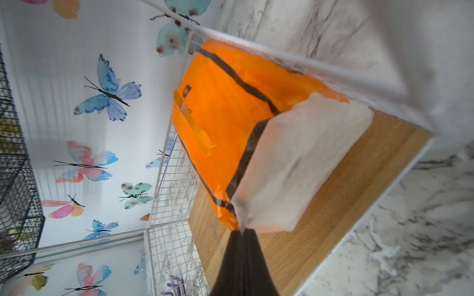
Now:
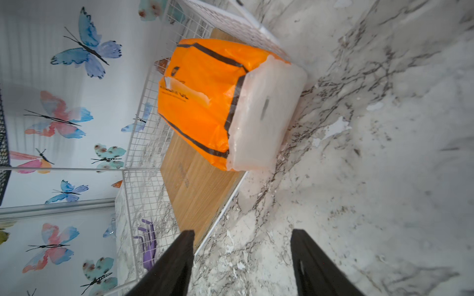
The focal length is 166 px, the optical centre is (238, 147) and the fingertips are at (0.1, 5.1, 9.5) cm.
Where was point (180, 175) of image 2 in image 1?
[213, 239]
